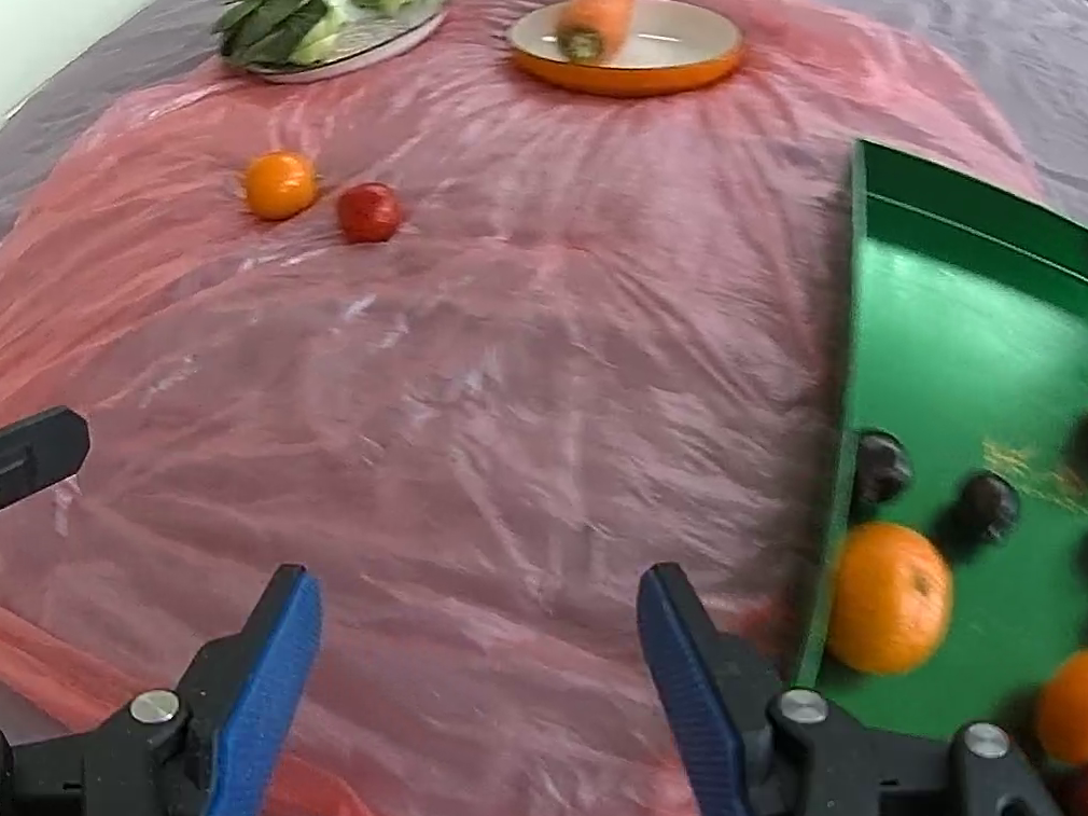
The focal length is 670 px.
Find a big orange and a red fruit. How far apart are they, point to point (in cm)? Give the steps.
Big orange: pixel (892, 598), depth: about 15.0 cm
Red fruit: pixel (370, 212), depth: about 31.1 cm
Difference across the image: about 22.1 cm
Depth difference = 31.1 - 15.0 = 16.1 cm
Straight-line distance = sqrt(difference across the image^2 + depth difference^2) = sqrt(22.1^2 + 16.1^2) = 27.3 cm
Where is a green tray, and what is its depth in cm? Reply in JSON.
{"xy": [984, 286], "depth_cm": 25.1}
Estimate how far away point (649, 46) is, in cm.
41.1
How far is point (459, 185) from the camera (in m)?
0.333
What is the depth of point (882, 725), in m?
0.159
